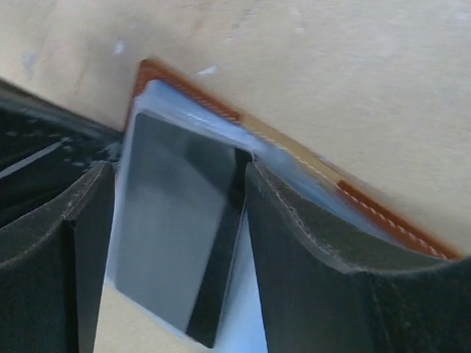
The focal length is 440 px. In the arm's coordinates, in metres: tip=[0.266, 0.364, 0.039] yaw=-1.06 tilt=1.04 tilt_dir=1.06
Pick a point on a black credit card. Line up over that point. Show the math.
Black credit card: at (176, 209)
Where the gripper would land: (212, 164)
Gap right in the picture ~ -0.017 m
Gap up in the picture ~ -0.020 m
Picture right, in the arm's axes = (cos(yaw), sin(yaw)) = (cos(-1.06), sin(-1.06)) = (0.489, -0.872)
Picture up, in the arm's axes = (-sin(yaw), cos(yaw)) = (0.872, 0.489)
Move = gap right * picture right + gap up * picture up = -0.017 * (0.489, -0.872) + (-0.020) * (0.872, 0.489) = (-0.026, 0.005) m
New position = tip + move = (0.266, 0.364) + (-0.026, 0.005) = (0.240, 0.369) m
Distance to move = sqrt((-0.026)**2 + 0.005**2) = 0.026 m
Already lined up (within 0.02 m)? 0.026 >= 0.02, so no
